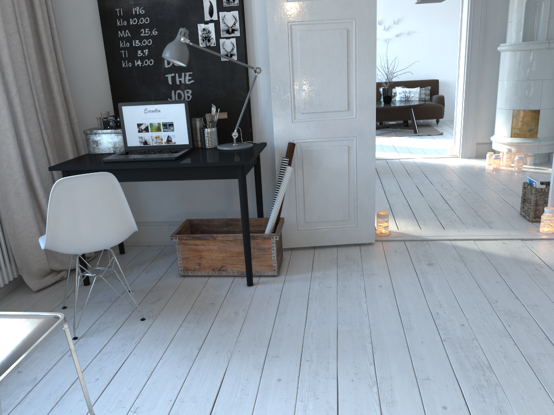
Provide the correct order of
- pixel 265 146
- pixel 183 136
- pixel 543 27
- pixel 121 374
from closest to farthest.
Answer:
pixel 121 374
pixel 183 136
pixel 265 146
pixel 543 27

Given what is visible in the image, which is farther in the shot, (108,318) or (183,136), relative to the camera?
(183,136)

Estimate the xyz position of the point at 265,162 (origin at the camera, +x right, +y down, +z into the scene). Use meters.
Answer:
(-0.08, -0.38, 3.35)

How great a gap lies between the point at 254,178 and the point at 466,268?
59.8 inches

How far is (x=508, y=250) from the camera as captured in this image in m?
3.14

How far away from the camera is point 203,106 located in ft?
10.6

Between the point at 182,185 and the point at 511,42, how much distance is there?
416 cm

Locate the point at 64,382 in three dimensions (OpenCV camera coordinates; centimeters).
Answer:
(-90, 71, 203)

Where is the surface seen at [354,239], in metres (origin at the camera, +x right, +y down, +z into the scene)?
(0.54, 0.16, 3.34)

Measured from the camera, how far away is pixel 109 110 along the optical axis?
337 cm

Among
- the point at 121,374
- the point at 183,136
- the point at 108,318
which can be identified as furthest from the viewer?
the point at 183,136

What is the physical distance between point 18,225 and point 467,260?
2.73 meters

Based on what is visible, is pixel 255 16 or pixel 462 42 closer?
pixel 255 16

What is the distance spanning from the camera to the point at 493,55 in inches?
226

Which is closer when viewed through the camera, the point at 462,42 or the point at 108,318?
the point at 108,318

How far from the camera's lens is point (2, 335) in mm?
1541

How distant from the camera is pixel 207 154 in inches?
112

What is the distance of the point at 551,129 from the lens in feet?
17.5

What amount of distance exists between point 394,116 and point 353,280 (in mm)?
6754

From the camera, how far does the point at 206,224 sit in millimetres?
3213

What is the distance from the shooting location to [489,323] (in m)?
2.31

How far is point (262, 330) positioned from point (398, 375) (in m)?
0.70

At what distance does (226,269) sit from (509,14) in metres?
4.56
